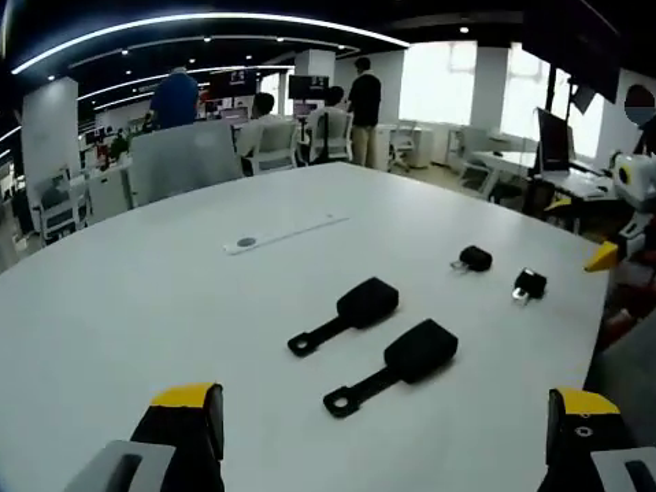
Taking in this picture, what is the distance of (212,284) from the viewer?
0.427 metres

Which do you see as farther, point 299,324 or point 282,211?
point 282,211

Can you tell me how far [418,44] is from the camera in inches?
161.82

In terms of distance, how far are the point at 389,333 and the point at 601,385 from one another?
0.934 ft

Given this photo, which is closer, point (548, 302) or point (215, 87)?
point (548, 302)

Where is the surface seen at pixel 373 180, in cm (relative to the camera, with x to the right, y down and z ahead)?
(14.0, -20.9, 90.0)

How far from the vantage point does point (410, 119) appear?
4675mm

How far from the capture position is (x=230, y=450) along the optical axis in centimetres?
20.2

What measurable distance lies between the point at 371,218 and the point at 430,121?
459.5cm

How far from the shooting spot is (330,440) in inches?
8.32

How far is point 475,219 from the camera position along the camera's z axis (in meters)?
0.611

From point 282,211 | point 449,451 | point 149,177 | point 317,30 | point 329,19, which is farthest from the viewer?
point 317,30

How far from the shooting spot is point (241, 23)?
3739 millimetres

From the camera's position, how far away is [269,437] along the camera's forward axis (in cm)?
21.5

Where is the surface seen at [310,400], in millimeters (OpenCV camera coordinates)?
(-22, 147, 250)

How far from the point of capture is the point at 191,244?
551 millimetres

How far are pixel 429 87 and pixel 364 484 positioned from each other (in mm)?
5280

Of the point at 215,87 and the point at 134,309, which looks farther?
the point at 215,87

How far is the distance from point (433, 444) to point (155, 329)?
359 millimetres

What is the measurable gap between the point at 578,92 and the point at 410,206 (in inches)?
59.16

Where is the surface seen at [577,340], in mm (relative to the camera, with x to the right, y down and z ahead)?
(319, 126, 261)

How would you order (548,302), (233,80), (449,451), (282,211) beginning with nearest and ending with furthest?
(449,451)
(548,302)
(282,211)
(233,80)

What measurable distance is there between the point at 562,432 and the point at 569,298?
0.421 m
